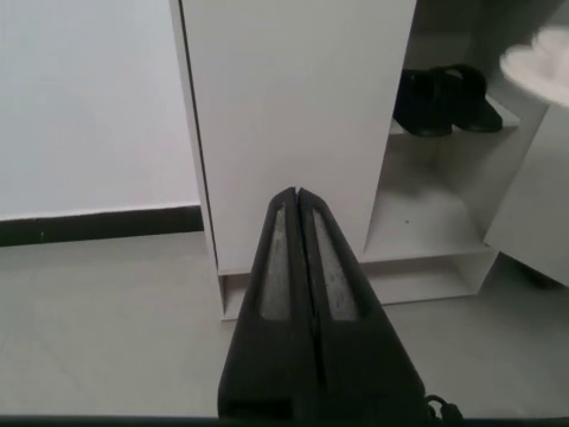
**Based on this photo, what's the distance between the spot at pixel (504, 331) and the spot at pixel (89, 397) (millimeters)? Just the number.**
683

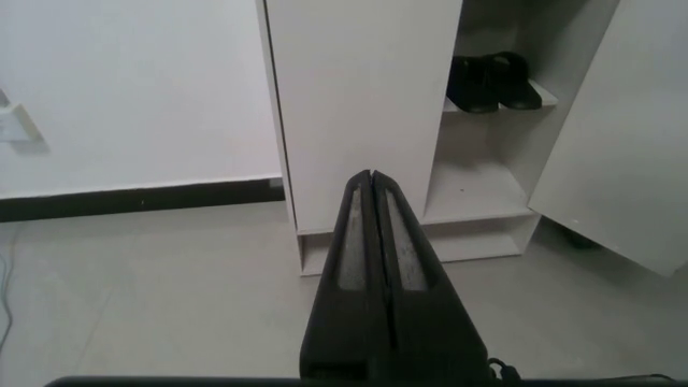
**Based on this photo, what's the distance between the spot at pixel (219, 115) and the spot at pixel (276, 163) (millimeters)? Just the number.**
162

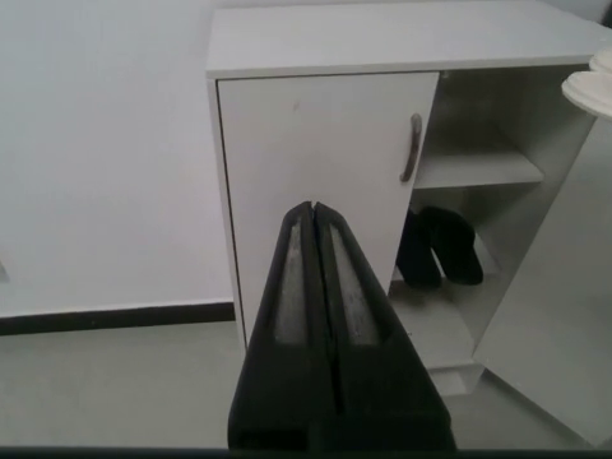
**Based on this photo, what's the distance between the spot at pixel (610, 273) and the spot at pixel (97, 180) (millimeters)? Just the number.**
800

